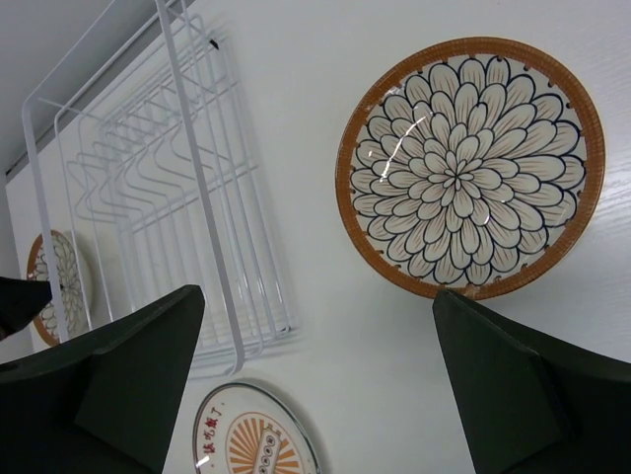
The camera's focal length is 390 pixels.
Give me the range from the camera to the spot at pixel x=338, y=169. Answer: 35.6 centimetres
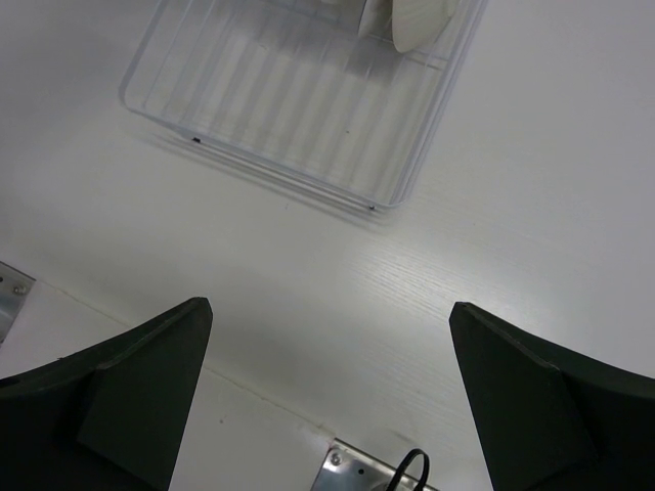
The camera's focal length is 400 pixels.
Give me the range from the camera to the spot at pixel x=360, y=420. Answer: 44.7 centimetres
